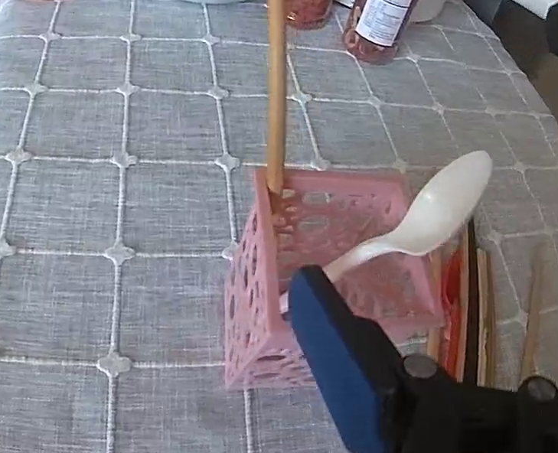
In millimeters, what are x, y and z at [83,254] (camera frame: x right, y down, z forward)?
(-114, 18, 260)

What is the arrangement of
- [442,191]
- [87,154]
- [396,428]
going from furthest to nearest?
[87,154], [442,191], [396,428]

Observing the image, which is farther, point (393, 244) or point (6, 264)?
point (6, 264)

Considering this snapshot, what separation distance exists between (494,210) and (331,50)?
212 millimetres

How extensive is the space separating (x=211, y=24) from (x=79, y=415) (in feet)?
1.148

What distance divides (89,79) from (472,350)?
34.5 cm

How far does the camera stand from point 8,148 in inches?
10.96

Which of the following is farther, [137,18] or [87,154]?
[137,18]

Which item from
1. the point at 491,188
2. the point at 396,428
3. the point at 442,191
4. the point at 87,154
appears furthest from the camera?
the point at 491,188

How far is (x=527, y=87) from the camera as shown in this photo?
49.2 centimetres

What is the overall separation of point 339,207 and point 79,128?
0.196 meters

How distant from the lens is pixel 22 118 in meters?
0.294

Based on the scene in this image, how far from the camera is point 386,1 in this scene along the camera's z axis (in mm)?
381

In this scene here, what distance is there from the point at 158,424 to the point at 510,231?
0.995 feet

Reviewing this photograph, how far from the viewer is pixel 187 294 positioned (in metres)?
0.266

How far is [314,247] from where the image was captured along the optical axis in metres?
0.252

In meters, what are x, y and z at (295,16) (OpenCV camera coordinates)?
(0.025, -0.202, 0.433)

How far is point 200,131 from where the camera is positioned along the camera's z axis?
0.333 metres

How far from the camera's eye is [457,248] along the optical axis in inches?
13.09

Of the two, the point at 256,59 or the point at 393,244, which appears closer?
the point at 393,244

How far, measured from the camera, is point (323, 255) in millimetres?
261

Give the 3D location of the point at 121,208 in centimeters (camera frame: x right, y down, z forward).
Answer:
(-9.8, -1.1, 28.3)

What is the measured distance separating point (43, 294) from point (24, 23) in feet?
0.868
